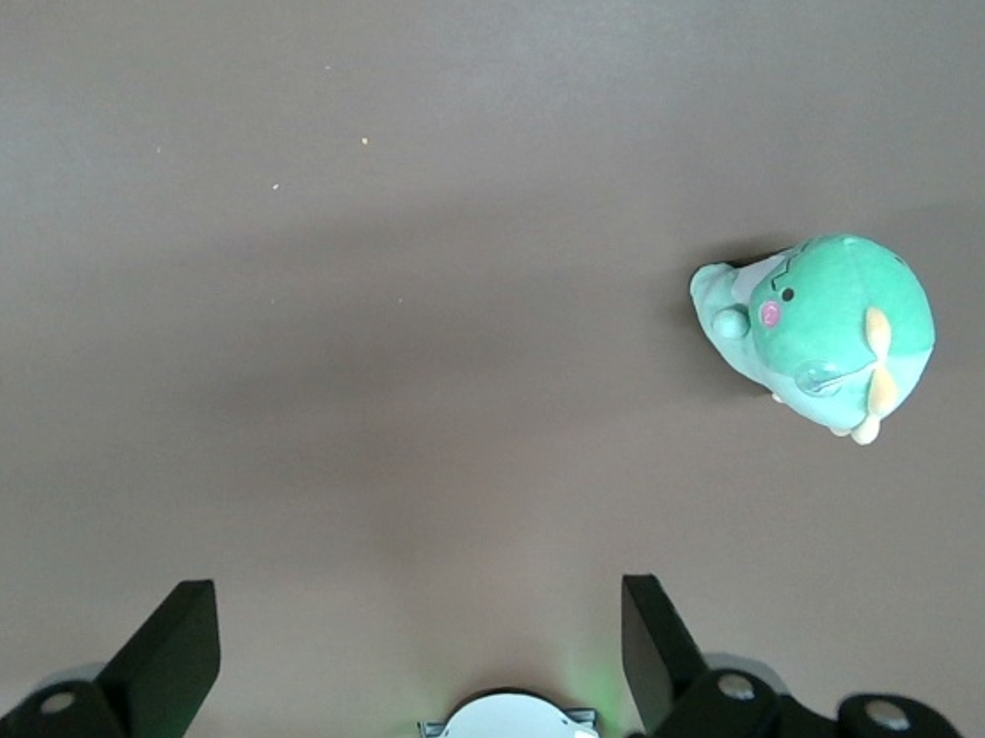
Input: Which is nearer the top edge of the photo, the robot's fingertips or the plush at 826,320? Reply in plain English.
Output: The plush at 826,320 is nearer the top of the photo than the robot's fingertips.
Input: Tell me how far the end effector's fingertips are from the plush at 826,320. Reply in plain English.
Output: Straight-line range from the fingertips to the plush at 826,320: 33.8 centimeters.
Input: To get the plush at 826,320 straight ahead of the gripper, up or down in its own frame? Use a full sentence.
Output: In the gripper frame, pointing straight at the plush at 826,320 requires the gripper to move up.
